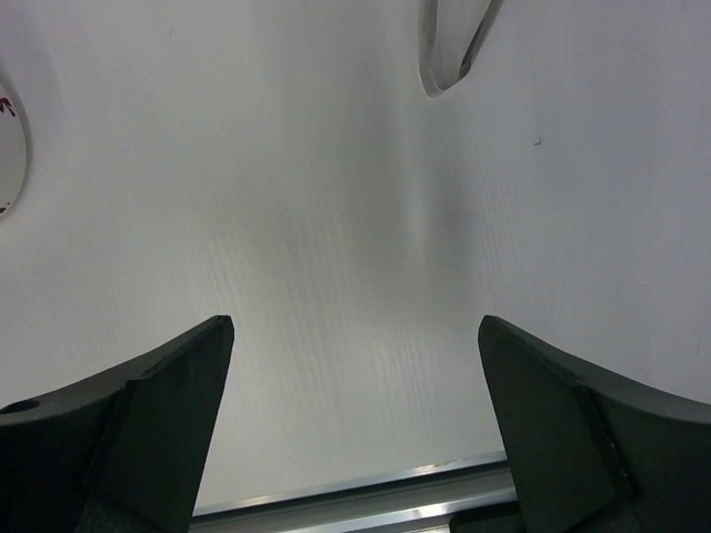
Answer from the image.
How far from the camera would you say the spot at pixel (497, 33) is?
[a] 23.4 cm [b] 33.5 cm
[a] 23.4 cm
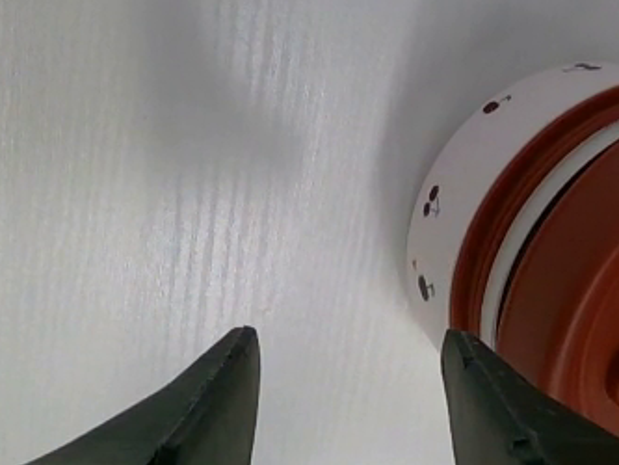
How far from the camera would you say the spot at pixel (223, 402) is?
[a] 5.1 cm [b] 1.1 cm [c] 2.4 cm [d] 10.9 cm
[d] 10.9 cm
